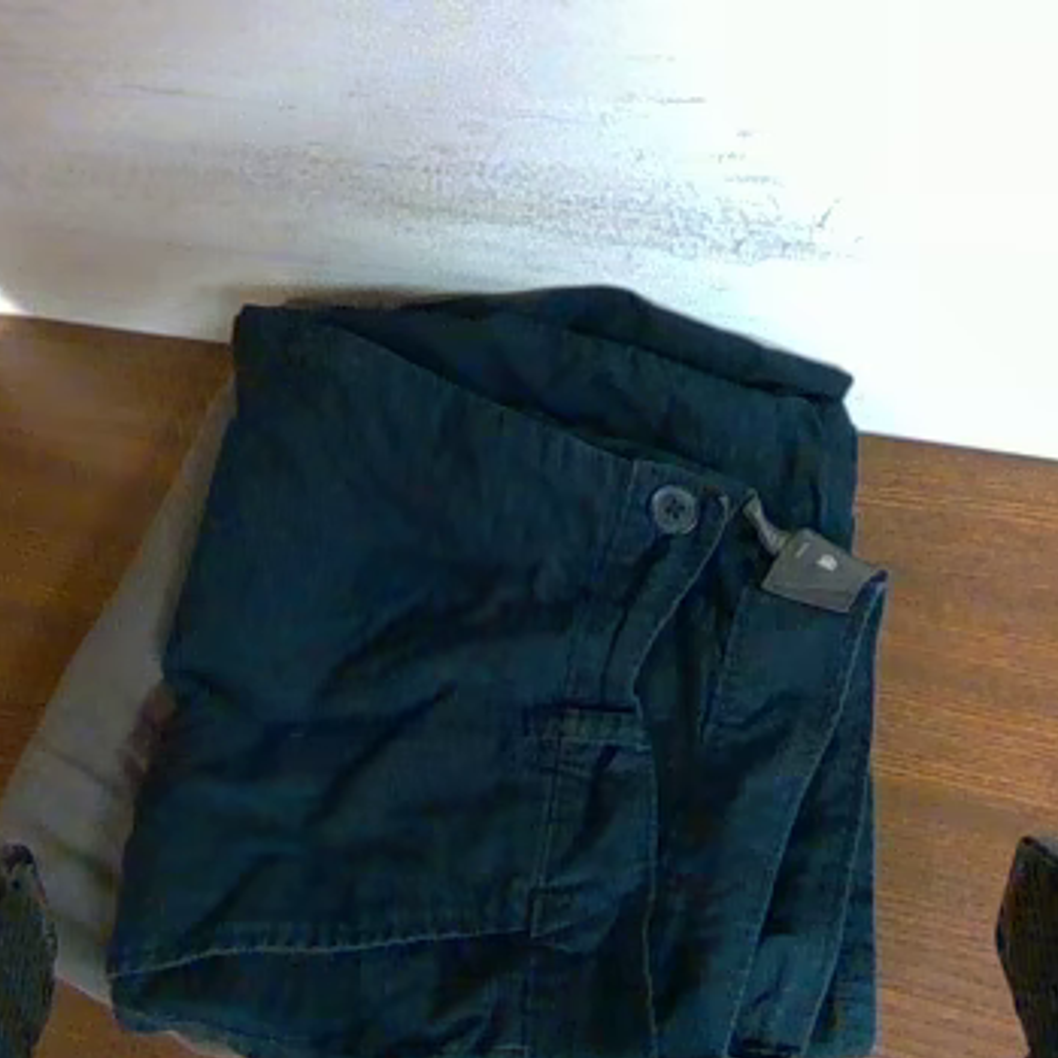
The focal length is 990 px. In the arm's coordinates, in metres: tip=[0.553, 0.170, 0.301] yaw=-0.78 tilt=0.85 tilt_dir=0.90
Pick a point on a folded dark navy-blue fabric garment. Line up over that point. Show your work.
Folded dark navy-blue fabric garment: pixel (504, 729)
Spot straight below the gripper: (619, 929)
Gap right in the image ≈ -0.039 m
Gap up in the image ≈ 0.065 m
Image right, in the arm's axes = (cos(yaw), sin(yaw)) = (cos(-0.78), sin(-0.78)) = (0.711, -0.703)
Image up, in the arm's axes = (-sin(yaw), cos(yaw)) = (0.703, 0.711)
Move = gap right × image right + gap up × image up = -0.039 × (0.711, -0.703) + 0.065 × (0.703, 0.711) = (0.018, 0.074) m
New position = tip + move = (0.553, 0.170) + (0.018, 0.074) = (0.571, 0.244) m
Distance to move = √(0.018² + 0.074²) = 0.076 m
Lined up before the move (within 0.02 m)? 0.076 ≥ 0.02, so no
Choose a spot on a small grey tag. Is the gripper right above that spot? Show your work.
Small grey tag: pixel (804, 571)
Spot straight below the gripper: (619, 929)
Gap right in the image ≈ 0.066 m
Gap up in the image ≈ 0.114 m
Image right, in the arm's axes = (cos(yaw), sin(yaw)) = (cos(-0.78), sin(-0.78)) = (0.711, -0.703)
Image up, in the arm's axes = (-sin(yaw), cos(yaw)) = (0.703, 0.711)
Move = gap right × image right + gap up × image up = 0.066 × (0.711, -0.703) + 0.114 × (0.703, 0.711) = (0.127, 0.035) m
New position = tip + move = (0.553, 0.170) + (0.127, 0.035) = (0.680, 0.205) m
Distance to move = √(0.127² + 0.035²) = 0.132 m
Lined up (within 0.02 m)? 0.132 ≥ 0.02, so no
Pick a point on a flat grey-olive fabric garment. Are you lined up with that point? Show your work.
Flat grey-olive fabric garment: pixel (95, 804)
Spot straight below the gripper: (619, 929)
Gap right in the image ≈ -0.202 m
Gap up in the image ≈ 0.044 m
Image right, in the arm's axes = (cos(yaw), sin(yaw)) = (cos(-0.78), sin(-0.78)) = (0.711, -0.703)
Image up, in the arm's axes = (-sin(yaw), cos(yaw)) = (0.703, 0.711)
Move = gap right × image right + gap up × image up = -0.202 × (0.711, -0.703) + 0.044 × (0.703, 0.711) = (-0.113, 0.173) m
New position = tip + move = (0.553, 0.170) + (-0.113, 0.173) = (0.440, 0.343) m
Distance to move = √((-0.113)² + 0.173²) = 0.207 m
Lined up (within 0.02 m)? 0.207 ≥ 0.02, so no
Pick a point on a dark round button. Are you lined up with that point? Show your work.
Dark round button: pixel (674, 507)
Spot straight below the gripper: (619, 929)
Gap right in the image ≈ 0.023 m
Gap up in the image ≈ 0.139 m
Image right, in the arm's axes = (cos(yaw), sin(yaw)) = (cos(-0.78), sin(-0.78)) = (0.711, -0.703)
Image up, in the arm's axes = (-sin(yaw), cos(yaw)) = (0.703, 0.711)
Move = gap right × image right + gap up × image up = 0.023 × (0.711, -0.703) + 0.139 × (0.703, 0.711) = (0.114, 0.083) m
New position = tip + move = (0.553, 0.170) + (0.114, 0.083) = (0.667, 0.253) m
Distance to move = √(0.114² + 0.083²) = 0.141 m
Lined up (within 0.02 m)? 0.141 ≥ 0.02, so no
